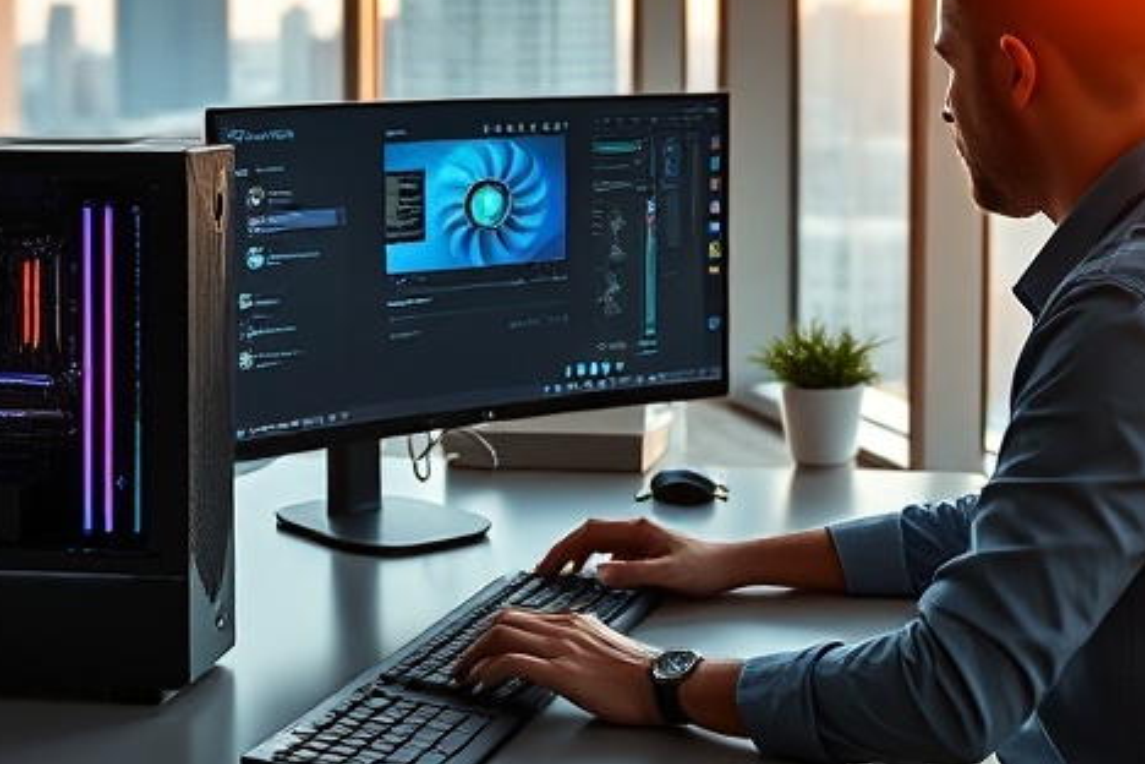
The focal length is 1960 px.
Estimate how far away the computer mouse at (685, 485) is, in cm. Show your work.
Edge pixels: (643, 491), (729, 491)
Actual size ≈ 11.0 cm
Size in the image = 729 - 643 = 86 px
Distance = focal length × actual size / size in the image = 1960 × 11.0 / 86 = 250.7 cm
